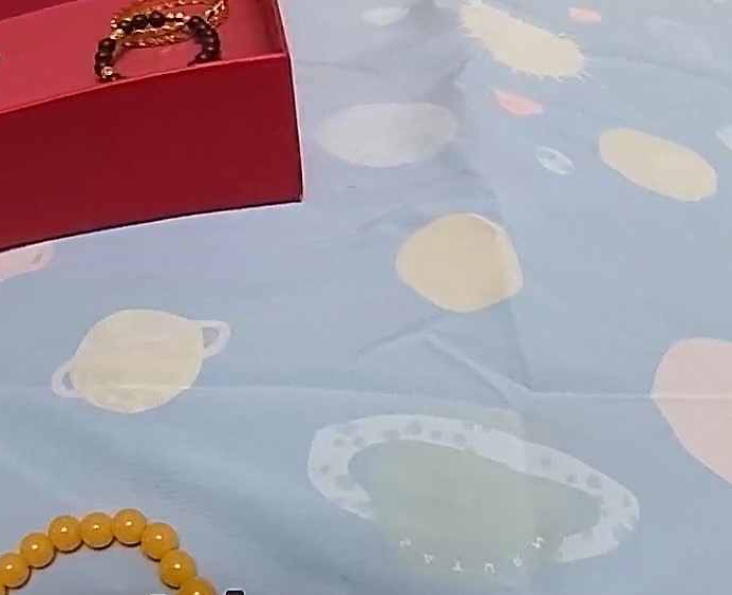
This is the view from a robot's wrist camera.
Which of these two is further from the camera: the point at (438, 39), the light blue planet-print cloth at (510, 379)? Looks like the point at (438, 39).
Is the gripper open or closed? The gripper can't be clearly seen.
Give me the range from the camera to the red box at (29, 191). I'd say 0.172 m.
Which sits closer to the camera, the point at (539, 51) or the point at (240, 335), in this frame? The closer one is the point at (240, 335).
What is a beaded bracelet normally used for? It is worn around the wrist as jewellery.
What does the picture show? A red box holding beaded jewellery and a string of yellow beads rest on a light blue cloth printed with planets.
